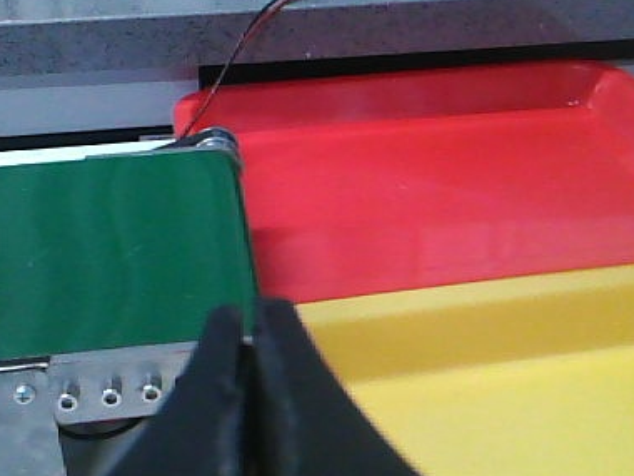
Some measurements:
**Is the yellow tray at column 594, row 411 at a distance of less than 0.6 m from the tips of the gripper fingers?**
Yes

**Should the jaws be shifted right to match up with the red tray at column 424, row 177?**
Yes

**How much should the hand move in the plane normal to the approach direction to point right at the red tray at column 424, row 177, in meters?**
Right 0.111 m / down 0.136 m

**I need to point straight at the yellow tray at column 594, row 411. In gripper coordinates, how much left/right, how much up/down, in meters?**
Right 0.142 m / down 0.155 m

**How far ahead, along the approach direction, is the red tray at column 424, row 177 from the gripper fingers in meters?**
Approx. 0.392 m

